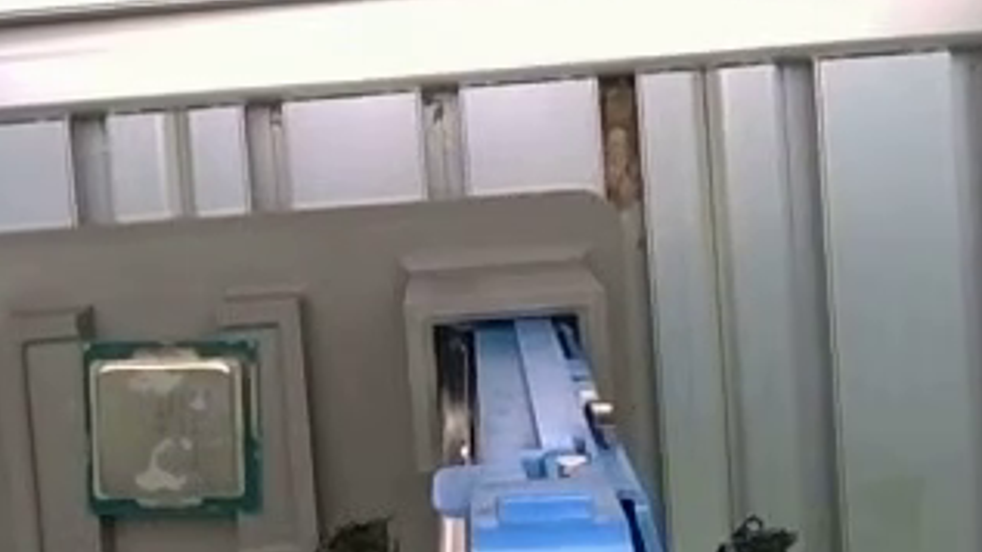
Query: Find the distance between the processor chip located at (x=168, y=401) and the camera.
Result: Depth: 25.8 centimetres.
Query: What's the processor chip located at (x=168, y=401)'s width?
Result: About 3.4 centimetres across.
